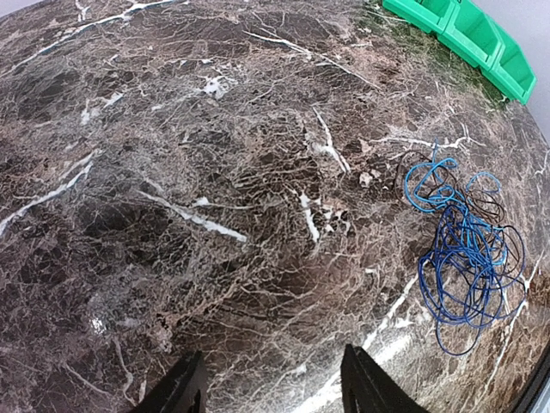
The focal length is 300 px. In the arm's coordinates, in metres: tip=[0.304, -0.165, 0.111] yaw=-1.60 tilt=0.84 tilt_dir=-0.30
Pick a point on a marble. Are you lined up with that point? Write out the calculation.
Marble: at (201, 150)
Going straight down, the gripper lands at: (232, 343)
Offset right in the image ≈ -0.027 m
Offset up in the image ≈ 0.141 m
Image right, in the arm's axes = (cos(yaw), sin(yaw)) = (cos(-1.60), sin(-1.60)) = (-0.029, -1.000)
Image up, in the arm's axes = (-sin(yaw), cos(yaw)) = (1.000, -0.029)
Move = offset right * image right + offset up * image up = -0.027 * (-0.029, -1.000) + 0.141 * (1.000, -0.029) = (0.142, 0.023) m
Target = tip + move = (0.304, -0.165) + (0.142, 0.023) = (0.446, -0.142) m
Length of the move = sqrt(0.142^2 + 0.023^2) = 0.144 m
Lined up (within 0.02 m)? 0.144 >= 0.02, so no
